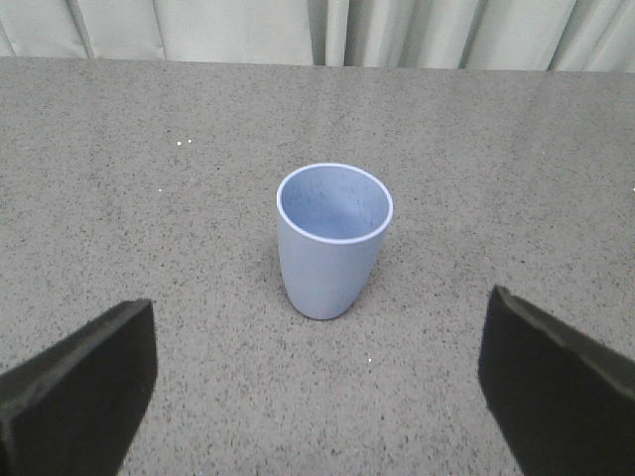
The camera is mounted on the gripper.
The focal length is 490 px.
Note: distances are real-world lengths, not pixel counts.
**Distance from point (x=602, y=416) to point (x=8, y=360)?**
37.3 cm.

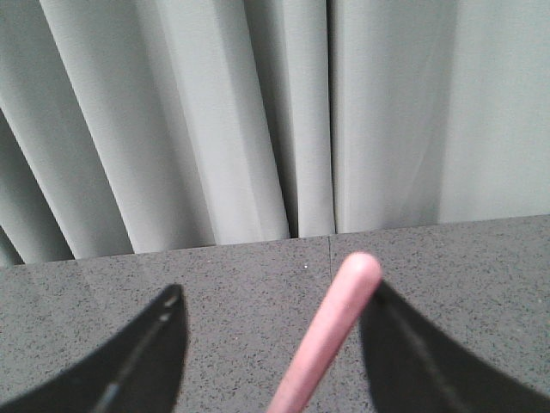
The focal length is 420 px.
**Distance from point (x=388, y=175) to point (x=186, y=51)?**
23.7 cm.

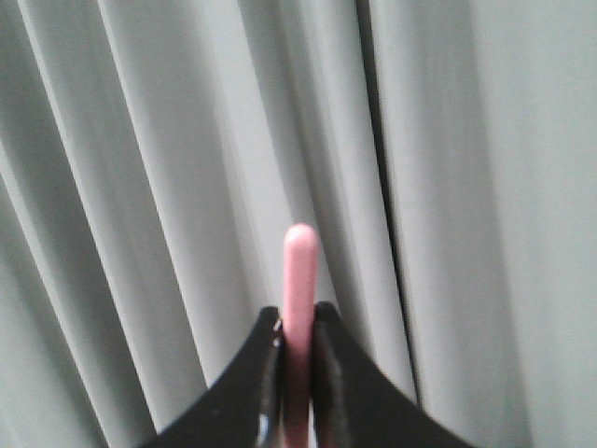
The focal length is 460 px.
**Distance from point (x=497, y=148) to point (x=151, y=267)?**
41.5 cm.

